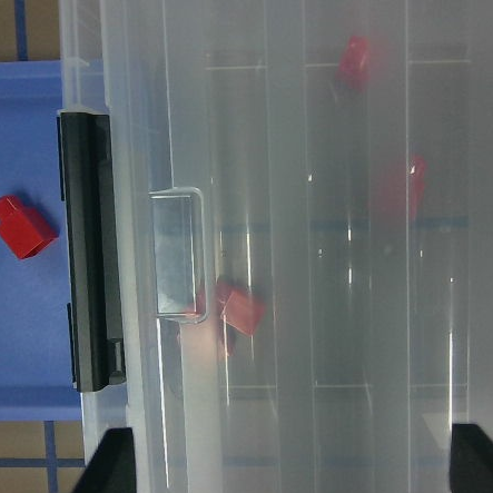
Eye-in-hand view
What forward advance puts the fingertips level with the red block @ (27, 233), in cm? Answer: 29.7 cm.
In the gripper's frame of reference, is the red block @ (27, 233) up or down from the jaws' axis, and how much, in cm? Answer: 4.0 cm up.
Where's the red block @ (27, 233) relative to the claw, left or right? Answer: Left.
